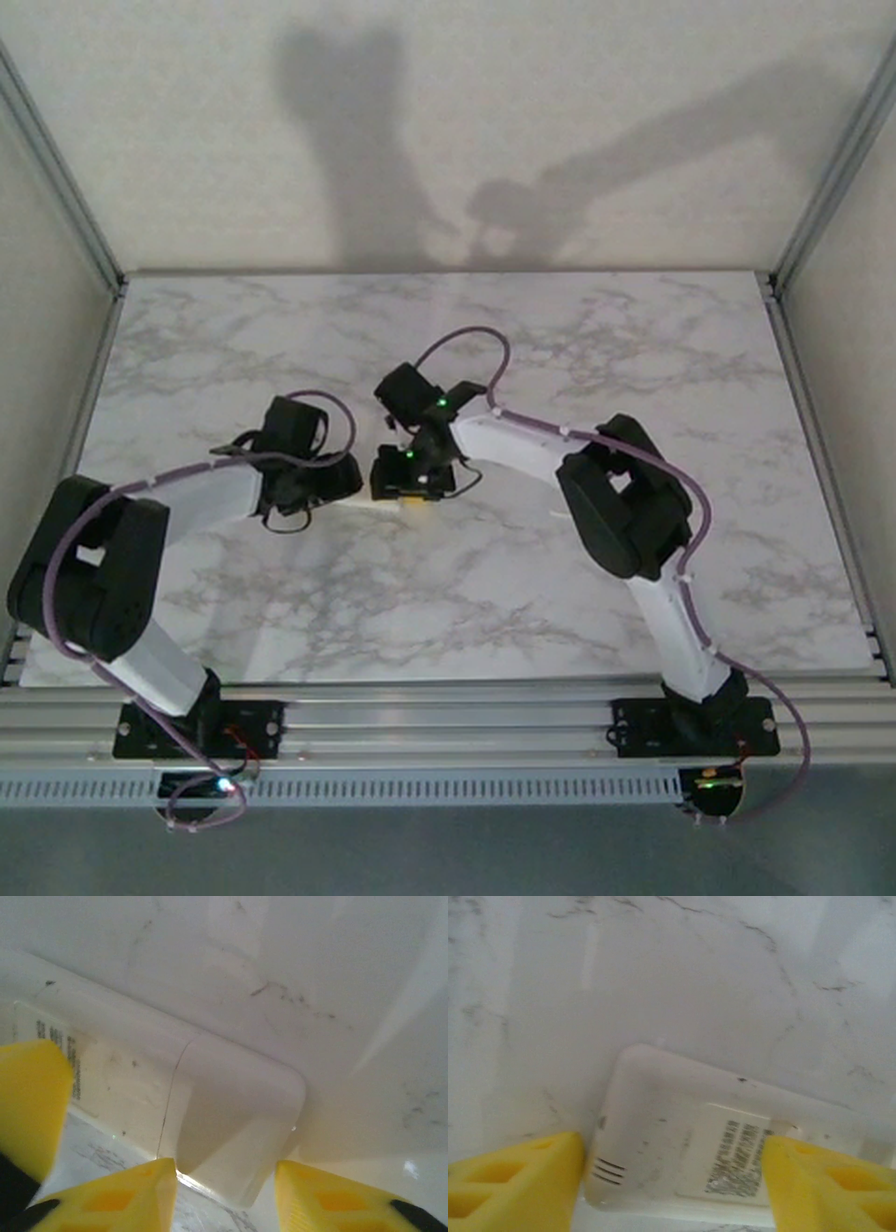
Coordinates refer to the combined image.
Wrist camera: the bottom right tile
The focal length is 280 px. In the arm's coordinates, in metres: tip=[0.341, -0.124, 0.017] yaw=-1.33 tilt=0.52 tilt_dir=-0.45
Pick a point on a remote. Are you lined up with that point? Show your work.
Remote: pixel (658, 1099)
Where the gripper would land: (673, 1148)
Error right in the image ≈ -0.008 m
Error up in the image ≈ 0.021 m
Image right, in the arm's axes = (cos(yaw), sin(yaw)) = (cos(-1.33), sin(-1.33)) = (0.238, -0.971)
Image up, in the arm's axes = (-sin(yaw), cos(yaw)) = (0.971, 0.238)
Move = error right × image right + error up × image up = -0.008 × (0.238, -0.971) + 0.021 × (0.971, 0.238) = (0.018, 0.013) m
Goal = tip + move = (0.341, -0.124) + (0.018, 0.013) = (0.359, -0.111) m
Length of the move = √(0.018² + 0.013²) = 0.022 m
Lined up (within 0.02 m)? 0.022 ≥ 0.02, so no
